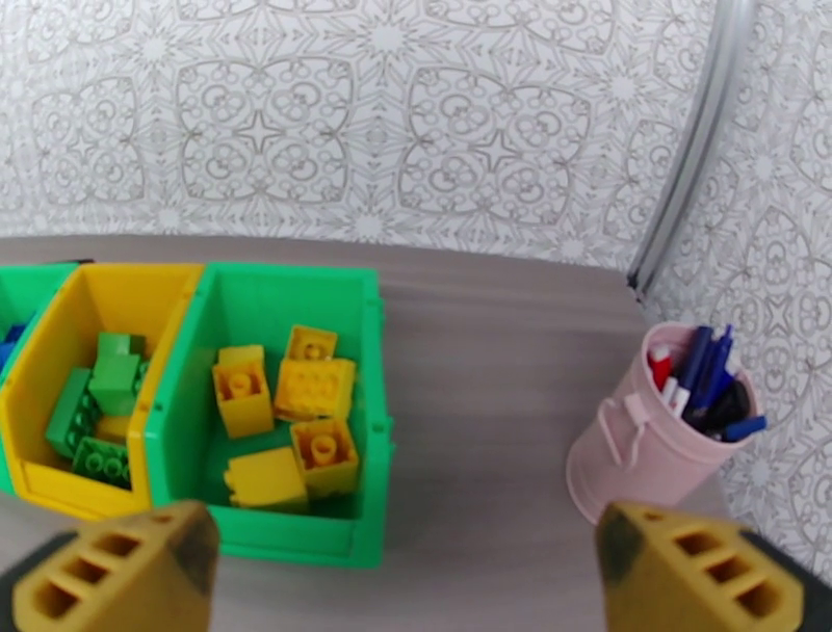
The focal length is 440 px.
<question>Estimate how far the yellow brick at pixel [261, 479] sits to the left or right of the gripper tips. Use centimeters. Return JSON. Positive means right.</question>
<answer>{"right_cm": -8.4}</answer>
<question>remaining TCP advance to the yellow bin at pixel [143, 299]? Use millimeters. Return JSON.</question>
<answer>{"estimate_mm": 196}</answer>
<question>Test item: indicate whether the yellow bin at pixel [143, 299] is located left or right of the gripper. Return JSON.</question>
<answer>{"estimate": "left"}</answer>
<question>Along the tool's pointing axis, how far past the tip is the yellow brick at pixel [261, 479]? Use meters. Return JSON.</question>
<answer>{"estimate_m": 0.093}</answer>
